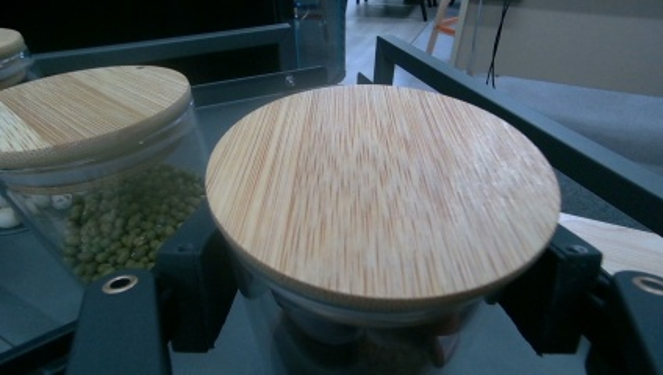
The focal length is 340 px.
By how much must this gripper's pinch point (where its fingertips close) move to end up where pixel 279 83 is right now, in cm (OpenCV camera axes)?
(-5.6, -10.1, 19.5)

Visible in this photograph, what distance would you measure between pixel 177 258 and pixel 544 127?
17.1cm

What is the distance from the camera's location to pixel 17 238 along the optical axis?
0.18 meters

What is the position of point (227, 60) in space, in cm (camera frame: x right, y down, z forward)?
(-9.2, -11.4, 30.2)

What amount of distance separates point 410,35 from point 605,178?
3193 millimetres

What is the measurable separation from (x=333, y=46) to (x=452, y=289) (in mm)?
2169

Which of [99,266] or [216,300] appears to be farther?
[99,266]

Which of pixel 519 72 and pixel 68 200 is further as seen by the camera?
pixel 519 72

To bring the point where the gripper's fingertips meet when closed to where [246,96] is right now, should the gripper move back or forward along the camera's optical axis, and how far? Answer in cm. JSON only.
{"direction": "forward", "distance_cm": 18.5}

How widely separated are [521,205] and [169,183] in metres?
0.11

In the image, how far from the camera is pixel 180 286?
0.226ft

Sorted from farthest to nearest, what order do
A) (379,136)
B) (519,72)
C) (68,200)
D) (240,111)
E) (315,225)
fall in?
(519,72), (240,111), (68,200), (379,136), (315,225)

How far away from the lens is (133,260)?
11.9 centimetres

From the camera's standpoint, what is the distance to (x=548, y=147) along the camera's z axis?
0.16 metres

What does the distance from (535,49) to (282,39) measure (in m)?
1.36

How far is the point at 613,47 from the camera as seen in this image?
3.964ft

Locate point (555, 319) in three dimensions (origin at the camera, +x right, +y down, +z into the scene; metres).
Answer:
(0.047, 0.028, 0.071)

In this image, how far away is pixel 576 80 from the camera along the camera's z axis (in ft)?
4.30

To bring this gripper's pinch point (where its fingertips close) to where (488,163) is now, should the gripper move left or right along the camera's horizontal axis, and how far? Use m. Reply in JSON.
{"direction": "right", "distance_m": 0.025}

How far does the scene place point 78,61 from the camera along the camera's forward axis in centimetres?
26.0

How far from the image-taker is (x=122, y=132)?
10.4 centimetres

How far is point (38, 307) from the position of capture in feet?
0.51

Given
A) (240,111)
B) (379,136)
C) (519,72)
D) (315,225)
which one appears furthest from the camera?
(519,72)

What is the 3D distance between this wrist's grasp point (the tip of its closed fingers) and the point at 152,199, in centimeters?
7.2

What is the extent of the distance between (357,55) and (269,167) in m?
2.71

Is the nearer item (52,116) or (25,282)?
(52,116)

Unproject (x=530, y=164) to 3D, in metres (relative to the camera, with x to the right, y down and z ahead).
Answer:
(0.042, -0.005, 0.072)
